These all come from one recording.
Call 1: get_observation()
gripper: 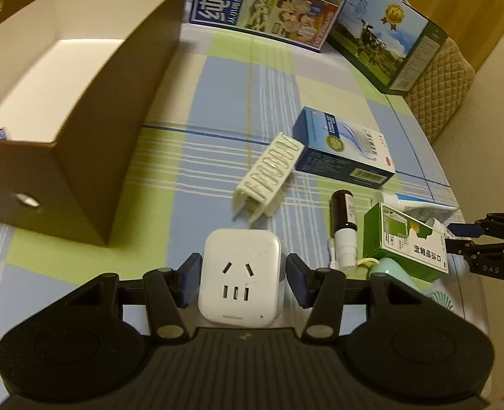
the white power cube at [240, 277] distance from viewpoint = 13.3 cm.
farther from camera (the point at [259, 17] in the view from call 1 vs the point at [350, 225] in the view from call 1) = The point at [259, 17] in the view from call 1.
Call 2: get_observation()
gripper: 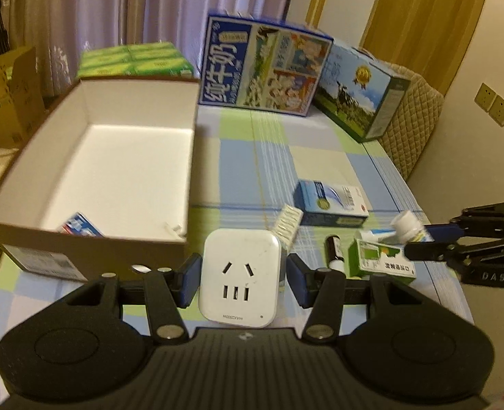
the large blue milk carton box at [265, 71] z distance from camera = 52.2 cm.
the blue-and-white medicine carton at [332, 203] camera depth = 39.4 cm.
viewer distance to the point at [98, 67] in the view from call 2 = 43.3 cm.
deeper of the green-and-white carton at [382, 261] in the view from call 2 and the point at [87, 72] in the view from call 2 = The point at [87, 72] in the view from call 2.
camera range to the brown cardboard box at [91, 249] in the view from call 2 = 19.9 cm.
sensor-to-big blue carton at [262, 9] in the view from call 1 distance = 37.9 cm.
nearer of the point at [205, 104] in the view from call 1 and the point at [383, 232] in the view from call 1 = The point at [383, 232] in the view from call 1.
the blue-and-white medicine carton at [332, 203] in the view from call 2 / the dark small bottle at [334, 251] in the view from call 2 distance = 8.1 cm.
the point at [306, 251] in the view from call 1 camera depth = 22.8 cm.
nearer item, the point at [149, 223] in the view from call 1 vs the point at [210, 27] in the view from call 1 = The point at [149, 223] in the view from call 1.
